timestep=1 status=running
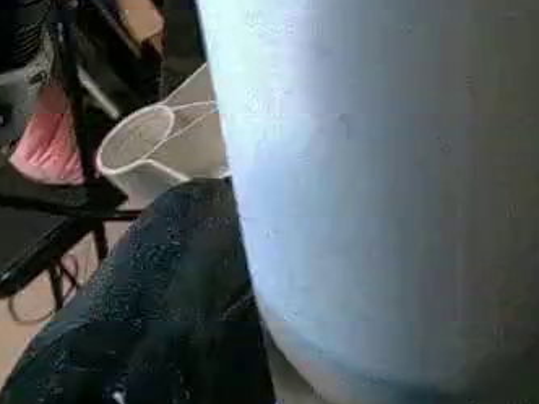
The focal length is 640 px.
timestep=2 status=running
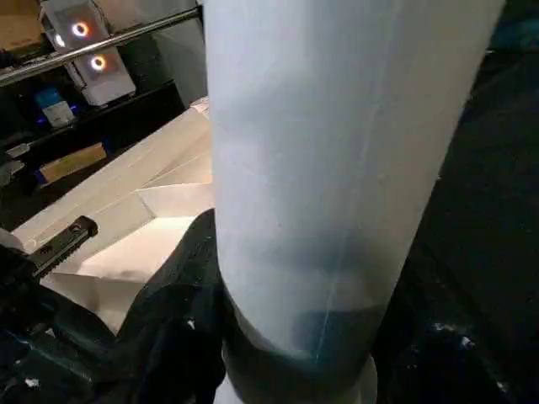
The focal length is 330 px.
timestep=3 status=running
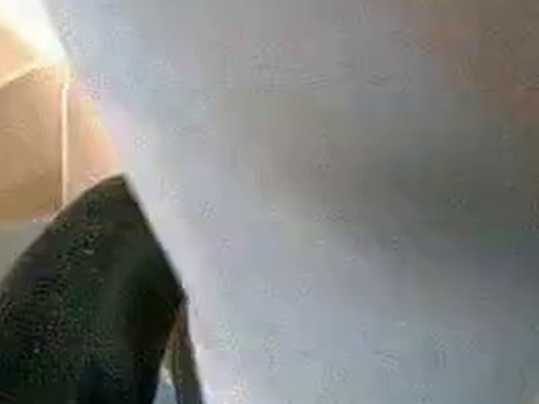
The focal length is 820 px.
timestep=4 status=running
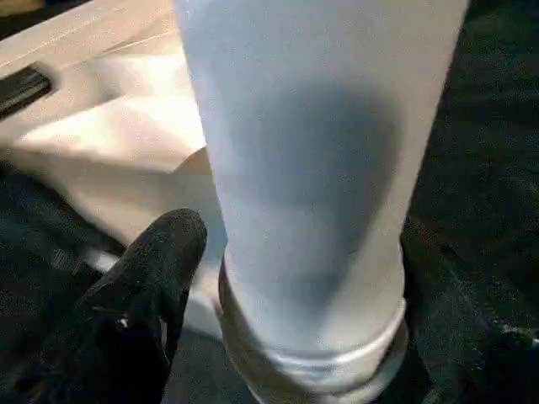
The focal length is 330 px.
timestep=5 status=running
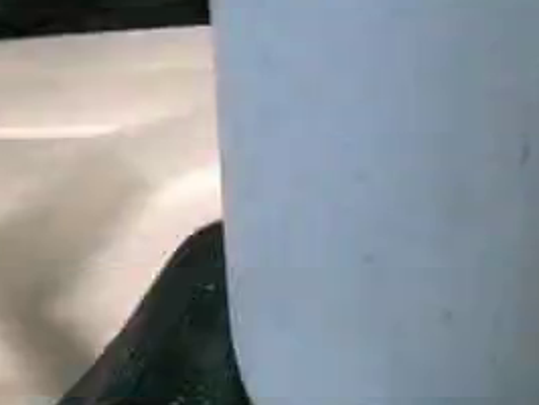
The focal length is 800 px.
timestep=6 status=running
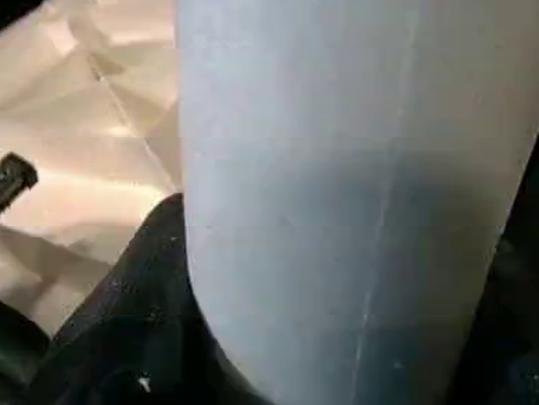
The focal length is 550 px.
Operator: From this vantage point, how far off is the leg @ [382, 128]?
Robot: Approx. 48 mm.
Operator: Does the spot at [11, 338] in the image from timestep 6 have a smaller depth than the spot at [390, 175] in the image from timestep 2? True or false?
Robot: False.
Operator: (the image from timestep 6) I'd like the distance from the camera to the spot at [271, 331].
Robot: Approx. 61 mm.
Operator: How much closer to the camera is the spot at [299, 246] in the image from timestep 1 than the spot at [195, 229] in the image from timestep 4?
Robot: 26 mm.
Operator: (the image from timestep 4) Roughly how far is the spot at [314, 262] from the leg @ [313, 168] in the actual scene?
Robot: Approx. 20 mm.
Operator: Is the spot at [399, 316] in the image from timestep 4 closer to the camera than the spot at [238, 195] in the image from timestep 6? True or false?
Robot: False.
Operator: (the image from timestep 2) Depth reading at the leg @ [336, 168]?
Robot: Approx. 48 mm.
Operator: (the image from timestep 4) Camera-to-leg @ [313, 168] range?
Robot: Approx. 51 mm.
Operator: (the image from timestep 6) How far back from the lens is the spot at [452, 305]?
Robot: Approx. 62 mm.
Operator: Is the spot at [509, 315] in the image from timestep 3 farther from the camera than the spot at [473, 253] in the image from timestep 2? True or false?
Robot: False.
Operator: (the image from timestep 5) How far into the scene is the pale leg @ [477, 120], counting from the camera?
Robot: Approx. 51 mm.
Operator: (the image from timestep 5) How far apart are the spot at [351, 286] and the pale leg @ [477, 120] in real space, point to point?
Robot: Approx. 17 mm.
